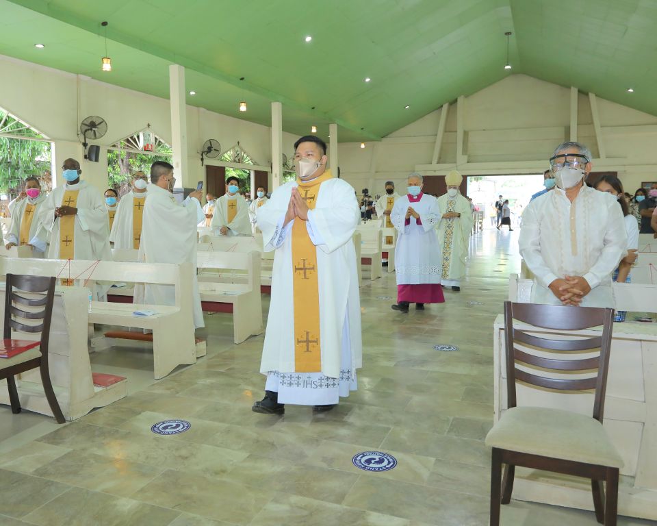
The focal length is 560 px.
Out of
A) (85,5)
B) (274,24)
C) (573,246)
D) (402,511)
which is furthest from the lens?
(274,24)

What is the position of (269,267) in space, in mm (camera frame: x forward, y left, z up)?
(8258, 872, -66)

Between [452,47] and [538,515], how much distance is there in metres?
15.4

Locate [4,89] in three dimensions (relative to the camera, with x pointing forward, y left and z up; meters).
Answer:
(10.10, 5.84, 3.13)

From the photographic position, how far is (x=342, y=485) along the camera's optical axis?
103 inches

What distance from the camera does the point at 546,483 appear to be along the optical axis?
2.43 metres

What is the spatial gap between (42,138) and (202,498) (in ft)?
34.3

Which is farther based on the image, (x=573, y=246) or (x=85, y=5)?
(x=85, y=5)

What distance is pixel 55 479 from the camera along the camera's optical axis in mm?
2705

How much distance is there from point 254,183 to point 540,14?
381 inches

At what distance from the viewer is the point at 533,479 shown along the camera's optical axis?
2455mm

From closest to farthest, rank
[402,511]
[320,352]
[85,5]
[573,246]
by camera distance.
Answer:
[402,511]
[573,246]
[320,352]
[85,5]

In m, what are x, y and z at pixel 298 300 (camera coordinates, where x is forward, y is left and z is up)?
(3.43, 0.18, -0.23)

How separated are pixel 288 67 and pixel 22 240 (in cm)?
716

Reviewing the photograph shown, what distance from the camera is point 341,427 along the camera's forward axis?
3.33 metres

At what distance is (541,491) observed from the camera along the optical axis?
245cm

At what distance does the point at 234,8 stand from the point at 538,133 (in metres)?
15.8

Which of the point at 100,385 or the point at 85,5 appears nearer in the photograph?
the point at 100,385

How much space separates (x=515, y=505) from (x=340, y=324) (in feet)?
4.59

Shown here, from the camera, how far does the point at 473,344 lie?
17.5 ft

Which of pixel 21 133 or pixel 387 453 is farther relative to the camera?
pixel 21 133

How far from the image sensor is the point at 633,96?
18.0m

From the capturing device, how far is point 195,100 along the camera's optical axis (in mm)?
14141
